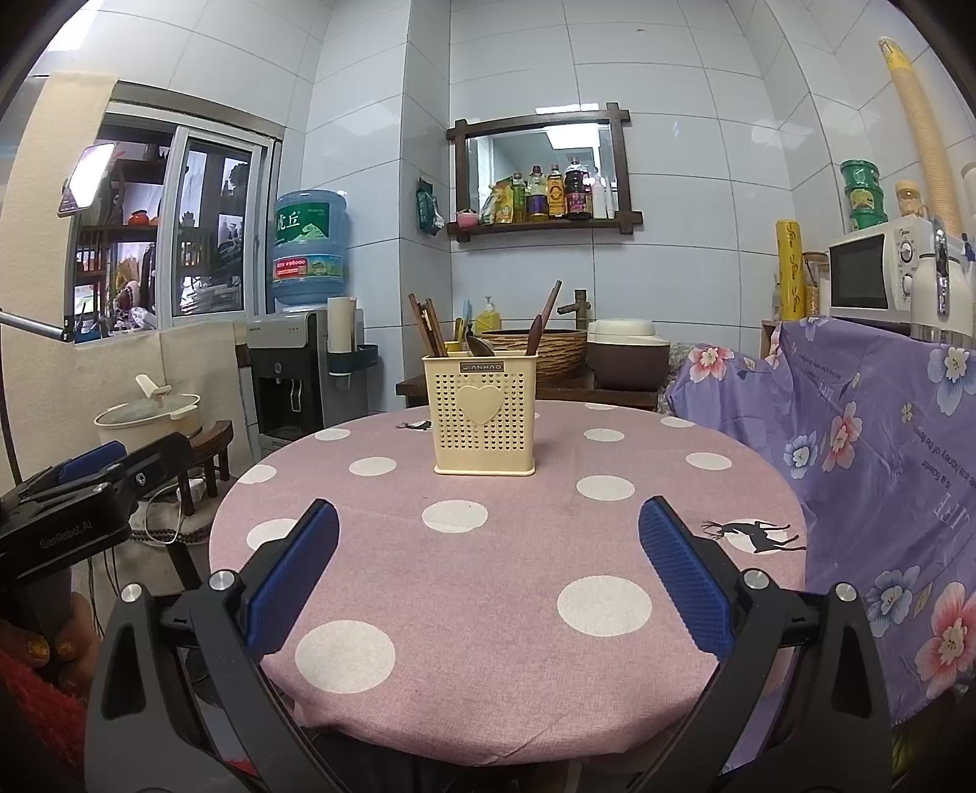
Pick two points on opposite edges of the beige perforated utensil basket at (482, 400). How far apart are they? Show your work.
True size ≈ 12.9 cm
Opposite edges: (430, 413), (534, 413)
Size in the image = 534 - 430 = 104 px
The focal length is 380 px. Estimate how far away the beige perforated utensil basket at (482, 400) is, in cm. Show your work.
Depth = focal length · true size / size in the image = 380 · 12.9 / 104 = 47.1 cm
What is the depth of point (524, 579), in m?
0.28
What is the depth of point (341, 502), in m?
0.41
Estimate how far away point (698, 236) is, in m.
1.18
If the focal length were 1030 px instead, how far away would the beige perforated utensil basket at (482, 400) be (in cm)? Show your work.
Depth = focal length · true size / size in the image = 1030 · 12.9 / 104 = 127.8 cm
